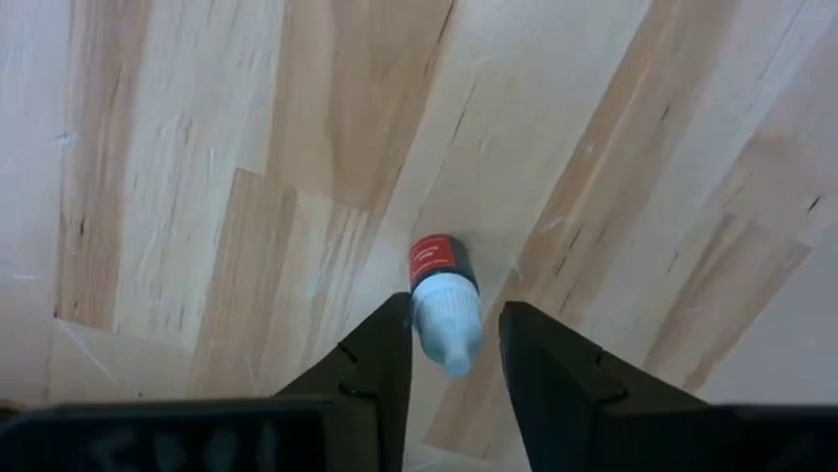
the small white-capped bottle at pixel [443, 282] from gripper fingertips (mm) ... 11
